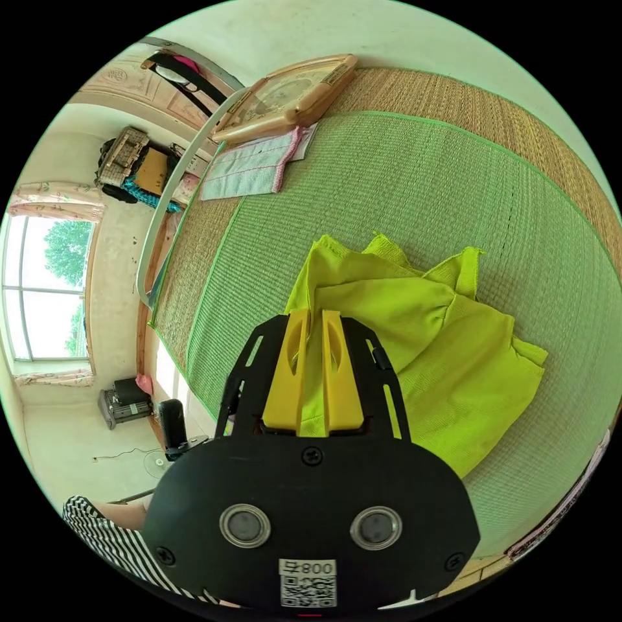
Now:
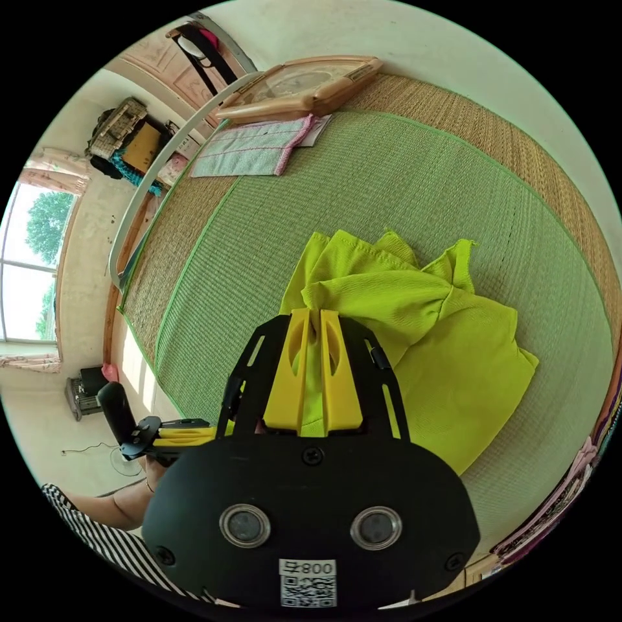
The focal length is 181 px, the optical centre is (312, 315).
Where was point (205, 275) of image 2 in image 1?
[223, 290]
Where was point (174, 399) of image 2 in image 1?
[204, 401]
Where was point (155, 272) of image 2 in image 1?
[180, 289]
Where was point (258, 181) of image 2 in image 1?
[259, 199]
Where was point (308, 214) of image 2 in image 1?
[306, 227]
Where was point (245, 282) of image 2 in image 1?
[257, 294]
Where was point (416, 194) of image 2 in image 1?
[405, 191]
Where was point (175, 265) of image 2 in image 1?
[197, 283]
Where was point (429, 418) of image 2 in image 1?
[432, 414]
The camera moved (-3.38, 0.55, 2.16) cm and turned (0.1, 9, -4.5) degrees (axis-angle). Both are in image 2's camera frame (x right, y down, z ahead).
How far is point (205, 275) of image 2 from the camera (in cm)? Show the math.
In image 1: (223, 290)
Lens distortion: too large to triangulate
Depth by eye: about 28.1 cm
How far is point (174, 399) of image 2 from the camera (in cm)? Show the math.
In image 1: (204, 401)
Lens distortion: too large to triangulate
Depth by eye: about 29.6 cm
